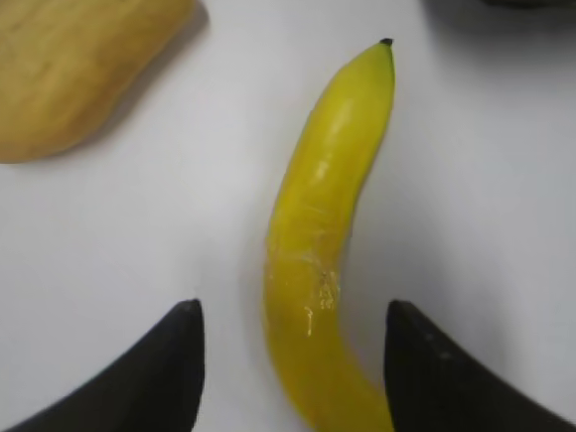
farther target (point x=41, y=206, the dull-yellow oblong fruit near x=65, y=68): point x=41, y=206
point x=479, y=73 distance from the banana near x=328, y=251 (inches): 3.8
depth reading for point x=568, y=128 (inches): 8.0
